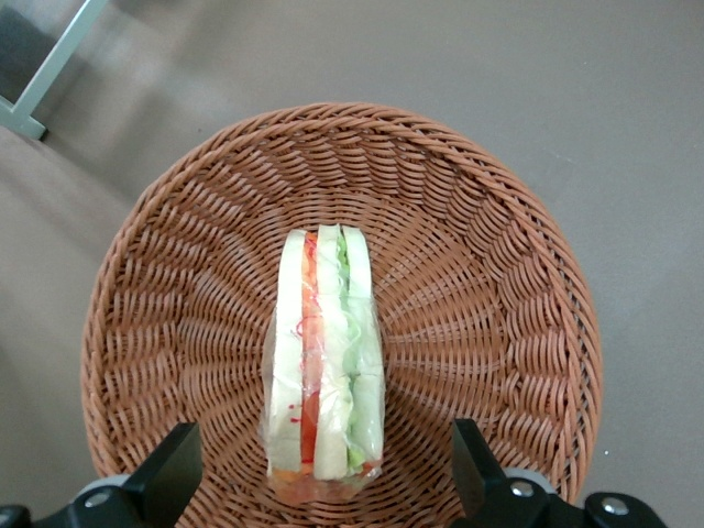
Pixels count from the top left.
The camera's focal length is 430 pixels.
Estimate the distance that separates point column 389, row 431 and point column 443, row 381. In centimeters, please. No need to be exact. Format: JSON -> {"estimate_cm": 5}
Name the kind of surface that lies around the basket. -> A plain, smooth grey surface
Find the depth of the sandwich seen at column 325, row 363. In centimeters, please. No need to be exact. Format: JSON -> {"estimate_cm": 19}
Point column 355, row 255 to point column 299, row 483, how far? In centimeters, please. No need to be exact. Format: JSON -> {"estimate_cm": 12}
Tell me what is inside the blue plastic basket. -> The basket is brown and woven, not blue plastic, and it holds a wrapped sandwich.
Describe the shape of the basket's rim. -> Round
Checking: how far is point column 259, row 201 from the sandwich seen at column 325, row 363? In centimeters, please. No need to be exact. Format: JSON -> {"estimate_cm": 15}
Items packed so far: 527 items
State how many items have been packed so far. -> So far, 527 items have been packed.
